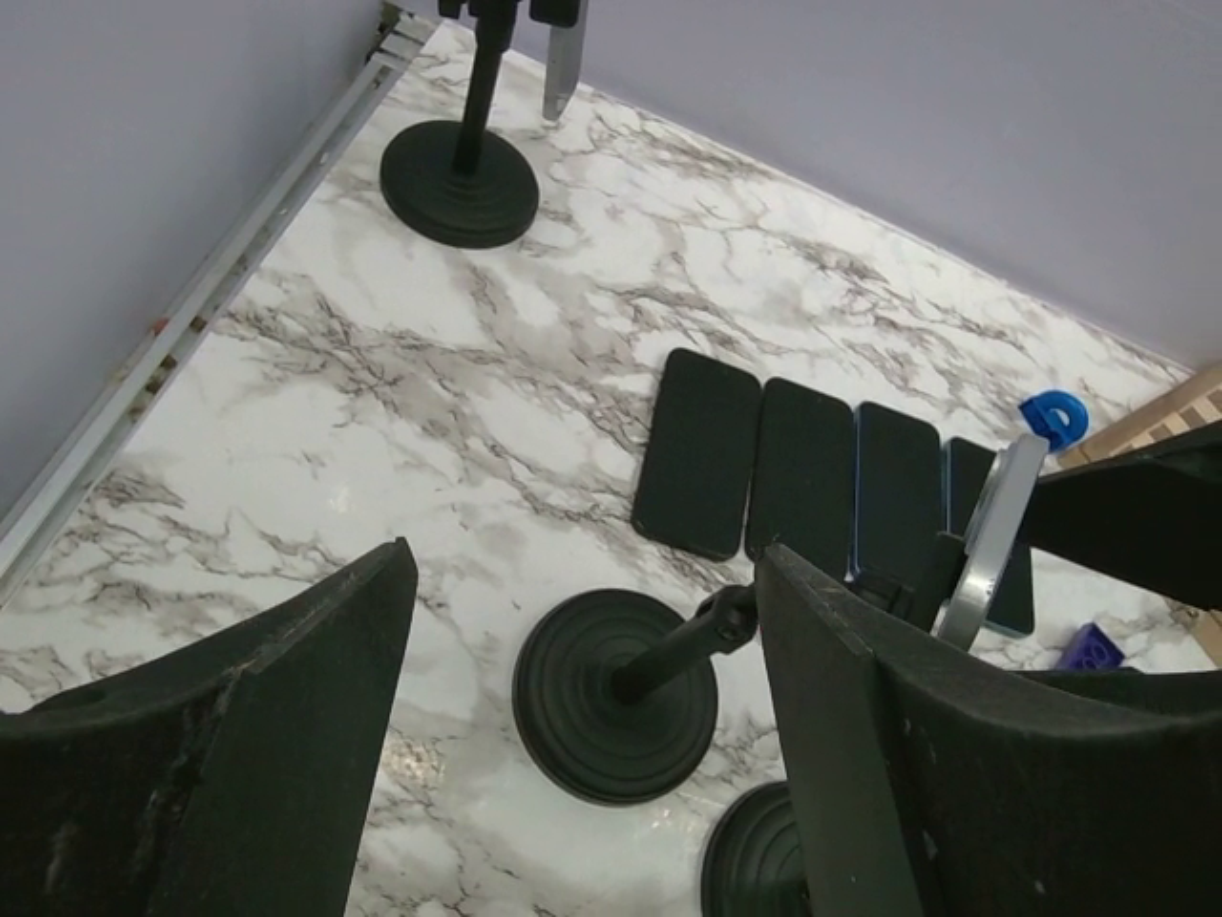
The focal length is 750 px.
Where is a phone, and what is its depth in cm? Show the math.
Pixel: (690, 507)
Edge pixels: (648, 443), (751, 465)
Apparent size = sqrt((751 - 648)**2 + (465 - 443)**2) = 105 px
True size ~ 7.2 cm
Depth = focal length * true size / apparent size = 750 * 7.2 / 105 = 51.4 cm
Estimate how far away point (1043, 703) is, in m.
0.071
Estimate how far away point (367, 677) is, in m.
0.122
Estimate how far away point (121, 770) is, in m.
0.061
